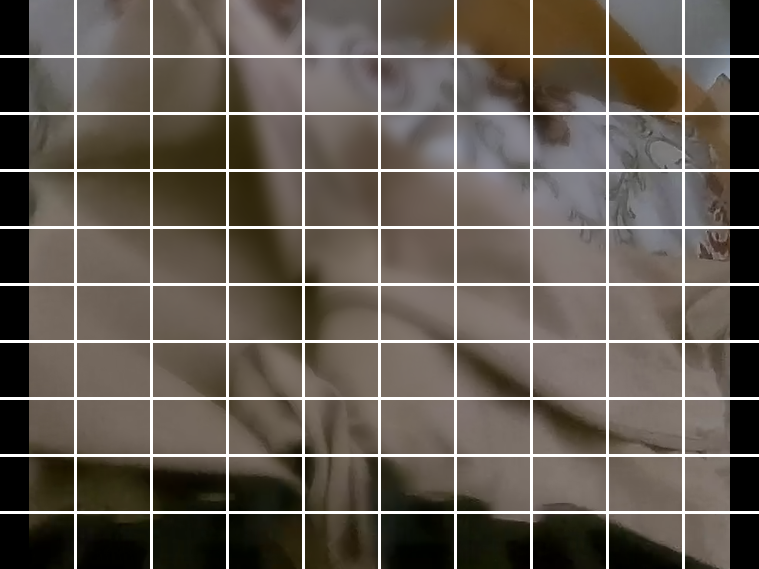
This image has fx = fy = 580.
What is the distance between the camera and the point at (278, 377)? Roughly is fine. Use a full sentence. The distance from the camera to the point at (278, 377) is 140 millimetres.
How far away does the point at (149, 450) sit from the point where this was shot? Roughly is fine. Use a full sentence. Relative to the camera, the point at (149, 450) sits at a depth of 121 millimetres.
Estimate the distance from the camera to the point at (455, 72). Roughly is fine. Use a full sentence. In camera coordinates, the point at (455, 72) has a depth of 426 millimetres.
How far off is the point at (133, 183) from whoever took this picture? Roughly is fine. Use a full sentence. The point at (133, 183) sits 182 millimetres from the camera.
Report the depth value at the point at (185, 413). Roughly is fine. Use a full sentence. The distance between the camera and the point at (185, 413) comes out to 130 millimetres.
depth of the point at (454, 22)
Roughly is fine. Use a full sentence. The camera is separated from the point at (454, 22) by 462 millimetres.
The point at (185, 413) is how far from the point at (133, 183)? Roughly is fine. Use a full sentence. The distance of the point at (133, 183) from the point at (185, 413) is about 92 millimetres.
